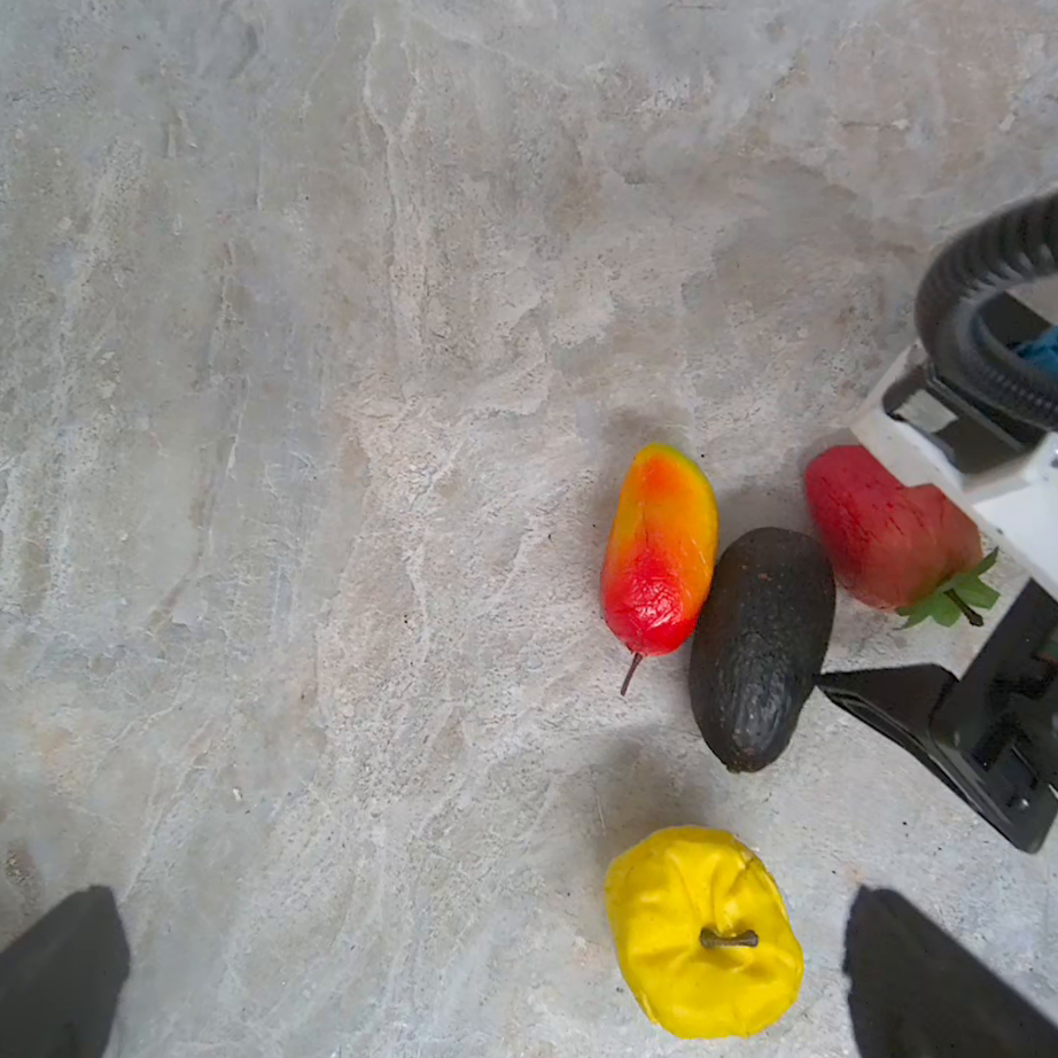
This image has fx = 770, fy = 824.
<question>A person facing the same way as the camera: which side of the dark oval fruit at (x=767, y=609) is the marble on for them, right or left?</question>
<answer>Left.</answer>
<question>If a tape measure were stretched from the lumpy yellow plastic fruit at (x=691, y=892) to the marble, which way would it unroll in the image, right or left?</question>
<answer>Left.</answer>
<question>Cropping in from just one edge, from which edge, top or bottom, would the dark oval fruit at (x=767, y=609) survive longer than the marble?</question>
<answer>Top.</answer>
